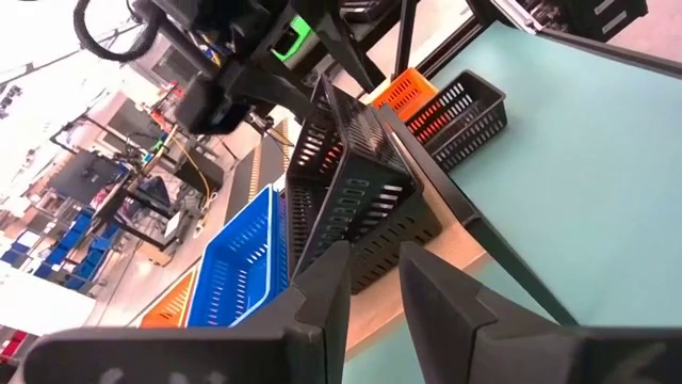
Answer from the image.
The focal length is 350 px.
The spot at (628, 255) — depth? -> Approximately 286 mm.
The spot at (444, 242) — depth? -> Approximately 239 mm.
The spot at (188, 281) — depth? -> Approximately 395 mm.
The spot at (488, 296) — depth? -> Approximately 70 mm.
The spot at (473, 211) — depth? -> Approximately 196 mm.
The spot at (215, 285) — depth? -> Approximately 352 mm.
